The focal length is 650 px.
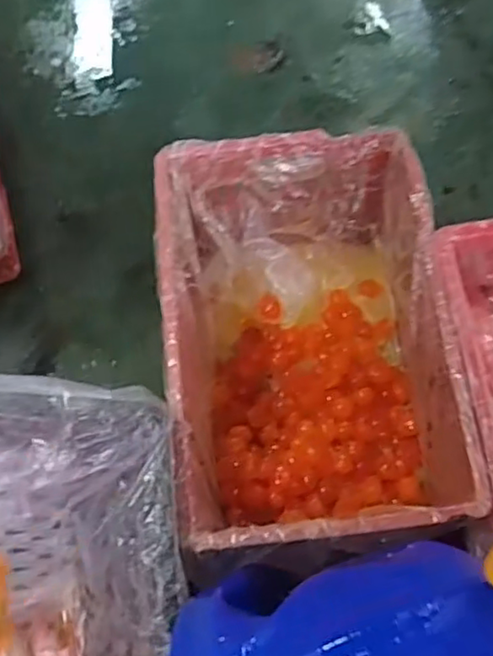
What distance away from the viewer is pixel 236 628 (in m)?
0.412

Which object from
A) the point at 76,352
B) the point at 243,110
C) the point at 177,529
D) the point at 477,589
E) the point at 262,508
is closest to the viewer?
the point at 477,589

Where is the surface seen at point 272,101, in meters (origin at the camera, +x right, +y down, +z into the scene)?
(0.042, -0.352, 1.035)

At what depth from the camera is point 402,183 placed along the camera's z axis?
0.735 metres

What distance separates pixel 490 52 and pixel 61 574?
38.16 inches

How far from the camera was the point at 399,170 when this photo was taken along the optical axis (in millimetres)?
737

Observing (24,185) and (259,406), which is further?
(24,185)

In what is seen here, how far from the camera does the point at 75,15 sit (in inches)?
45.51

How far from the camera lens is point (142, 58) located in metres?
1.122

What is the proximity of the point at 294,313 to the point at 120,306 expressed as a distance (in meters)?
0.255

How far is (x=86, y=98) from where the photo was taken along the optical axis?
1095mm

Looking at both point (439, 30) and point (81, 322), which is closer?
point (81, 322)

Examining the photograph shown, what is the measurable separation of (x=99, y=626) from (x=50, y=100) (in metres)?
0.843

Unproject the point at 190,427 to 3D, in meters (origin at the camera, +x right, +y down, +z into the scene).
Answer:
(-0.057, 0.101, 0.650)

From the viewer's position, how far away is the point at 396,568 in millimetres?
455

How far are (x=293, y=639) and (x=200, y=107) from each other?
2.839 ft

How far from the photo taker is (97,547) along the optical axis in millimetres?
601

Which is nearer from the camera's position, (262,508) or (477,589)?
(477,589)

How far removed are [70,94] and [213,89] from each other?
238 millimetres

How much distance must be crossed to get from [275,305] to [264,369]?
94mm

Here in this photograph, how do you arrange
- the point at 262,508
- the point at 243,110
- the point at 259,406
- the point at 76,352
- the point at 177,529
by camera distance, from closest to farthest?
the point at 177,529
the point at 262,508
the point at 259,406
the point at 76,352
the point at 243,110

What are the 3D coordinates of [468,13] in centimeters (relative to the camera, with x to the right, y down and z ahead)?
(37.4, -52.5, 110.9)

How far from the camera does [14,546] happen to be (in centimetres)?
68.6
